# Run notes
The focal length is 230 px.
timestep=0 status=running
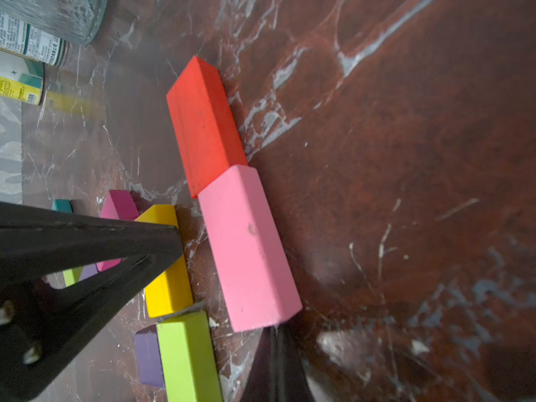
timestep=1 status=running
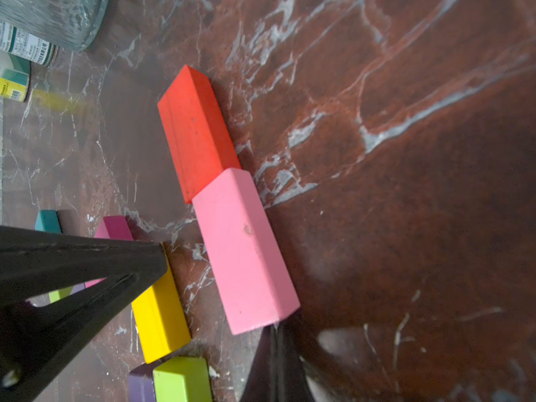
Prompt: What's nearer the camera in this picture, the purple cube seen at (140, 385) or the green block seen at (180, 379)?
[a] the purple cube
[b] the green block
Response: b

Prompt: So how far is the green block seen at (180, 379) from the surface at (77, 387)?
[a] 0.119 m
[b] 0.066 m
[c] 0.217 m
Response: c

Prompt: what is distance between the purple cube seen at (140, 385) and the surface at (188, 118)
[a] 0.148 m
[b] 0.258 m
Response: a

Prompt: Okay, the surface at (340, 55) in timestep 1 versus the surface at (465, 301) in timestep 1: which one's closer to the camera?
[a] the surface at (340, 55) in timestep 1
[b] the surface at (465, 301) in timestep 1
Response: b

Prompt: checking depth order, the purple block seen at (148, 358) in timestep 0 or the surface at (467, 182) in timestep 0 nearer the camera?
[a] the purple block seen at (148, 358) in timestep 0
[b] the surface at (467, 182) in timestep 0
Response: b

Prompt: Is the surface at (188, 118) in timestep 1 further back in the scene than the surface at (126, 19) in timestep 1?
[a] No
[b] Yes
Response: a

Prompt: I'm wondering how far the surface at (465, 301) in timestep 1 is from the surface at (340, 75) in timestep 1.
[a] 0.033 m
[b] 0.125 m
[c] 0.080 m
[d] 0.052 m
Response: c

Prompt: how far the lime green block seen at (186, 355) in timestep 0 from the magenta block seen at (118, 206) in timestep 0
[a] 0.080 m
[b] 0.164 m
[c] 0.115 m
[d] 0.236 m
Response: c

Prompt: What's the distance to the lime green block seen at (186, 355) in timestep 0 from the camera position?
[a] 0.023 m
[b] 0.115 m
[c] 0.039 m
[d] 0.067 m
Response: b

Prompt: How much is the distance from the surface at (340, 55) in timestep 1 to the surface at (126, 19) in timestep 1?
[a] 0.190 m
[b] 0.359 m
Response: a

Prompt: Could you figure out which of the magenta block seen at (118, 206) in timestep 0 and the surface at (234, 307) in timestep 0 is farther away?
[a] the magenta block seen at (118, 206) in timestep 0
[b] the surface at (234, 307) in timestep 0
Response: a

